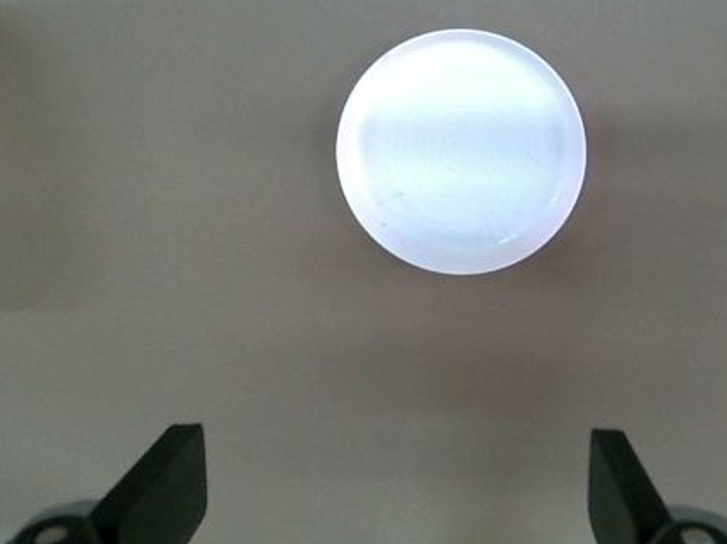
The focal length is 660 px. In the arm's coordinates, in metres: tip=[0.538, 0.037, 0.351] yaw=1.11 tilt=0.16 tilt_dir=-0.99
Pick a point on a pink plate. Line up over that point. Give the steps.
Pink plate: at (461, 153)
Going straight down, the gripper lands at: (464, 168)
Gap right in the picture ≈ -0.001 m
Gap up in the picture ≈ 0.012 m
Picture right, in the arm's axes = (cos(yaw), sin(yaw)) = (cos(1.11), sin(1.11)) = (0.445, 0.896)
Picture up, in the arm's axes = (-sin(yaw), cos(yaw)) = (-0.896, 0.445)
Move = gap right × picture right + gap up × picture up = -0.001 × (0.445, 0.896) + 0.012 × (-0.896, 0.445) = (-0.011, 0.004) m
Goal = tip + move = (0.538, 0.037) + (-0.011, 0.004) = (0.527, 0.041) m
Distance to move = √((-0.011)² + 0.004²) = 0.012 m
Lined up to begin with (within 0.02 m)? 0.012 < 0.02, so yes
